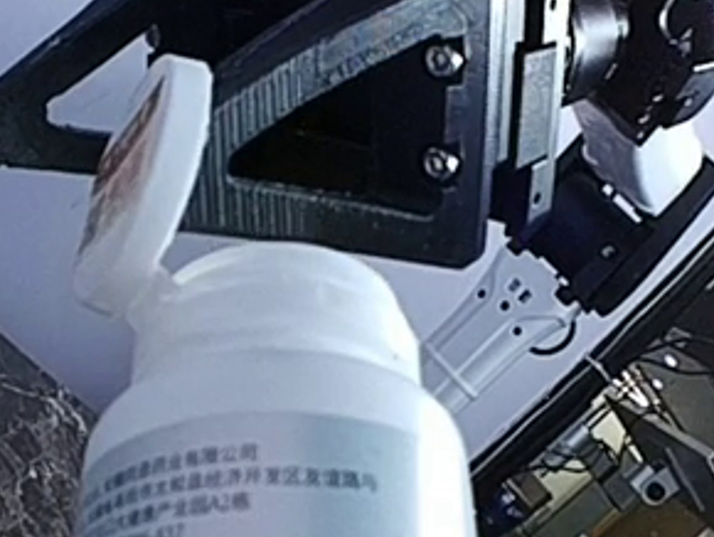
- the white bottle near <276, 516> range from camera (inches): 3.0
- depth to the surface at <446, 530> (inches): 3.4
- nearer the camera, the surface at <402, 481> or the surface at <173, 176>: surface at <402, 481>
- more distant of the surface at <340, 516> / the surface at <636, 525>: surface at <636, 525>
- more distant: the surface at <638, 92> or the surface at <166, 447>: surface at <638, 92>
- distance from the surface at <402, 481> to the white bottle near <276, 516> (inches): 0.6
